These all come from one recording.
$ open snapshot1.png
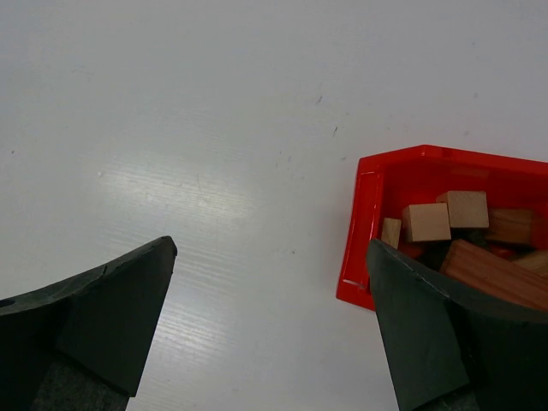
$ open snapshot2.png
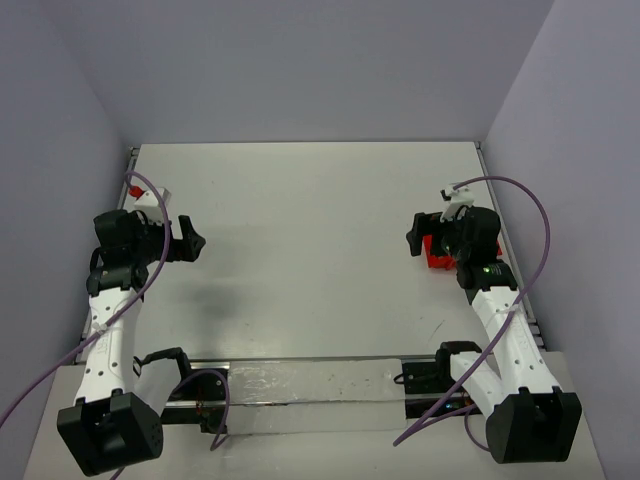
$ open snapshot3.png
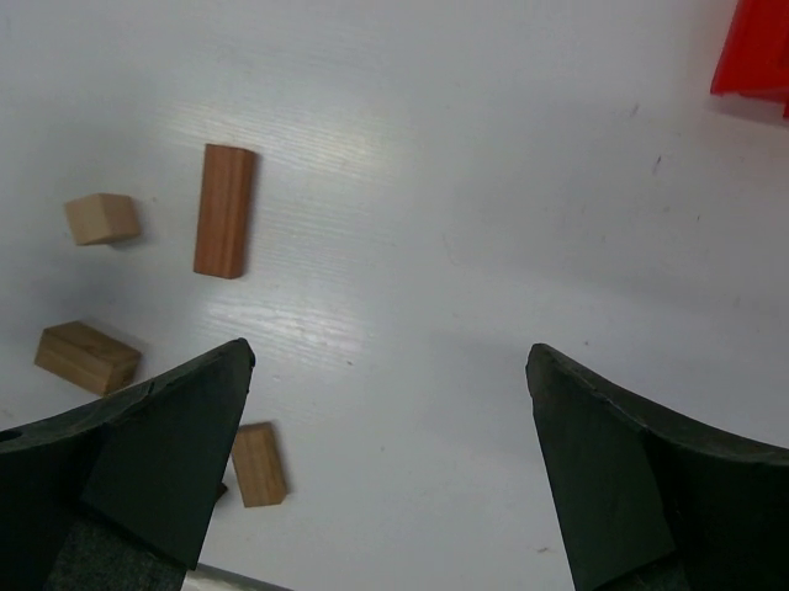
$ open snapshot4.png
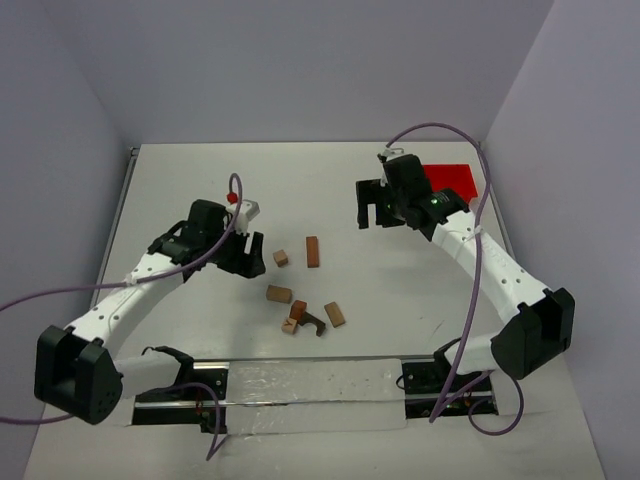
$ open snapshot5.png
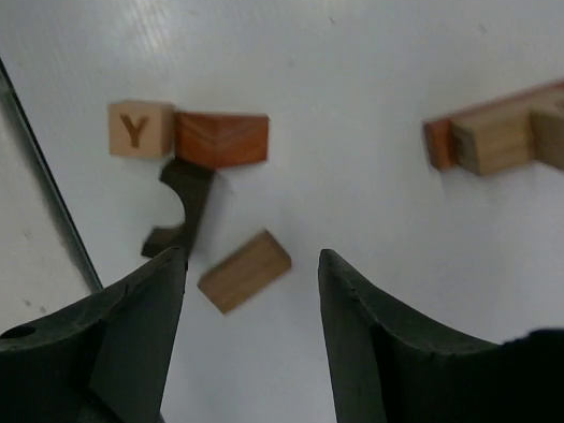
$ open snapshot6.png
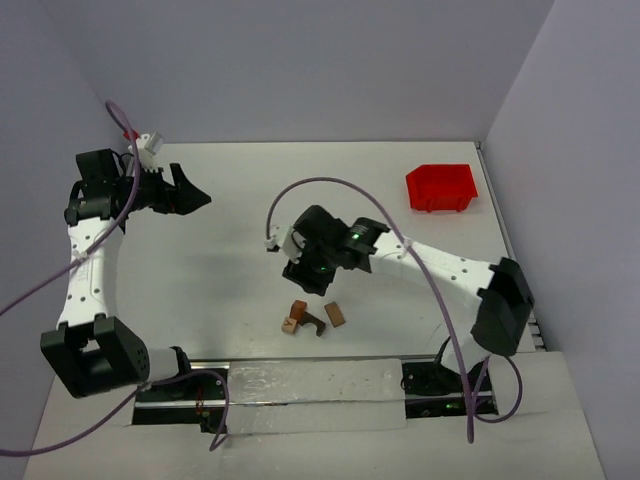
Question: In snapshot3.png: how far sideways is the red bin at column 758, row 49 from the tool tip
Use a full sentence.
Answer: The side offset from the fingertips to the red bin at column 758, row 49 works out to 7.5 inches right.

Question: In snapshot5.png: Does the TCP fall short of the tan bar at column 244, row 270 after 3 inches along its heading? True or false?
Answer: False.

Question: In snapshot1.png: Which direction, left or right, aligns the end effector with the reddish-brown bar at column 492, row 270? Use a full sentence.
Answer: Relative to the end effector, the reddish-brown bar at column 492, row 270 falls on the right.

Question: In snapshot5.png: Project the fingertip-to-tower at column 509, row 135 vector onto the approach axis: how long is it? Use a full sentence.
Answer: Along where the gripper points, the separation between its tips and the tower at column 509, row 135 is 3.5 inches.

